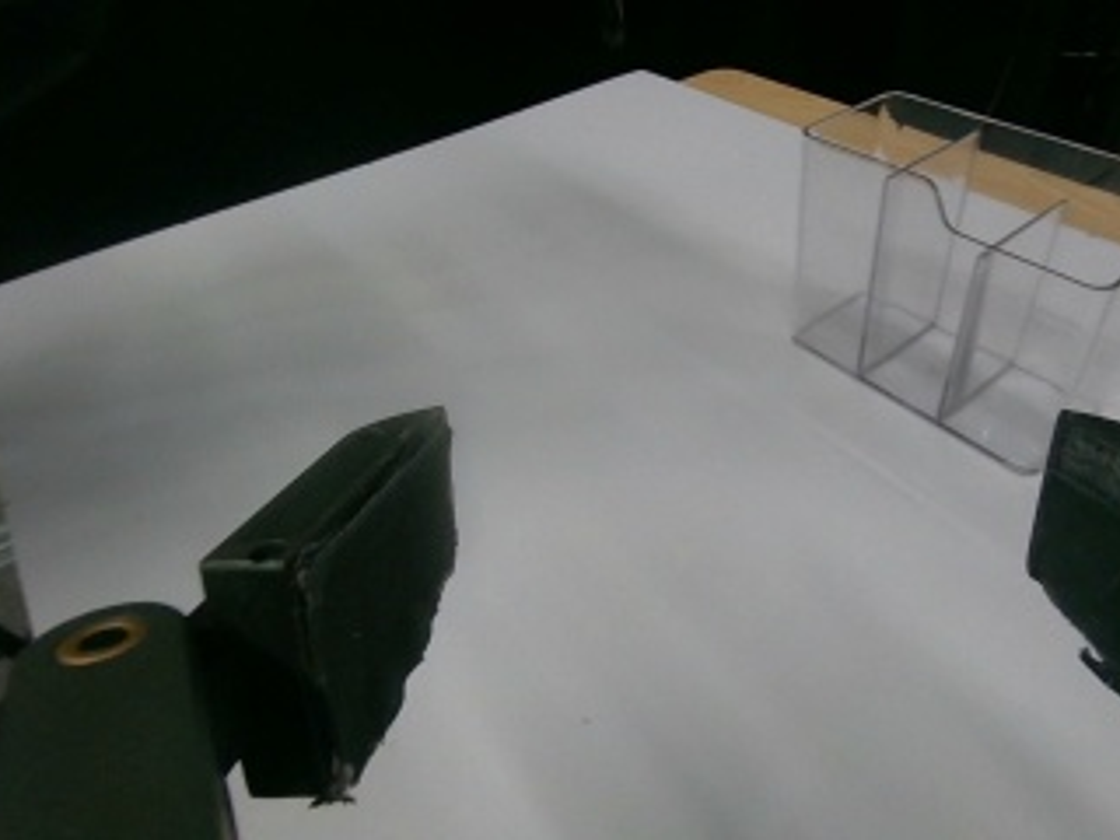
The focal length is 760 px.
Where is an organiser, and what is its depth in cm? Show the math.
Pixel: (1037, 232)
Endpoints: (890, 395), (1021, 128)
Size in the image = sqrt((1021 - 890)^2 + (395 - 128)^2) = 297 px
Real size: about 11.4 cm
Depth = focal length * real size / size in the image = 760 * 11.4 / 297 = 29.2 cm
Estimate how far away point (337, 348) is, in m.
0.378
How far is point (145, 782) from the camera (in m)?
0.047
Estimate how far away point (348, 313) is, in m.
0.400
